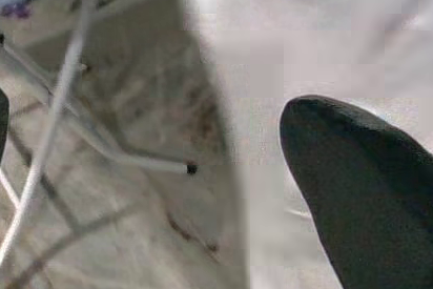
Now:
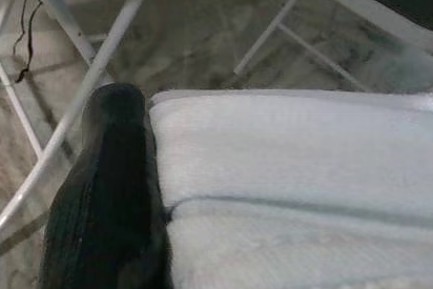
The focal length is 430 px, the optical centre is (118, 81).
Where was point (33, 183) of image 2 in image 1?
[14, 235]
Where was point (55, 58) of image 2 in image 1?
[28, 98]
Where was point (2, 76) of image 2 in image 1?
out of view
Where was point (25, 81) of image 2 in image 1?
hidden
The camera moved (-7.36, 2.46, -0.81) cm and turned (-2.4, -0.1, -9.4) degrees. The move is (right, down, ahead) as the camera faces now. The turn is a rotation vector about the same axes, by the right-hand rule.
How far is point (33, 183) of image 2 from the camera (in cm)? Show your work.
Match in image 1: (14, 235)
Lens distortion: small
Without the rotation = (14, 235) rotated by (2.4, 0.1, 9.4) degrees = (-6, 196)
Shift in x = -6 - 33 = -39 px
Pixels from centre = -6 - 118 = -124 px
Depth = (focal length × move right - pixels from centre × move ahead) / shift = (430 × (-7.36) - (-124) × (-0.81)) / (-39) = (-3164.8 - 100.44) / (-39) = -3265.24 / (-39) = 83.7 cm
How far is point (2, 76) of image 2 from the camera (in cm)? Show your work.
Match in image 1: out of view, so can't triangulate
Estimated depth ≈ 100.6 cm
